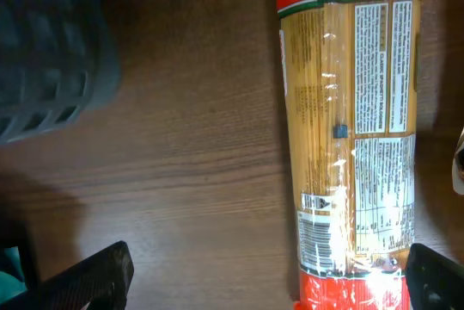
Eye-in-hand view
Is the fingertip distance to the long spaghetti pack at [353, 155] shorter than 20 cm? Yes.
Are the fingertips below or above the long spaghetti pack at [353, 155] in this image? Below.
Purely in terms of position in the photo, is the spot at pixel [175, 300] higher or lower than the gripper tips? Lower.
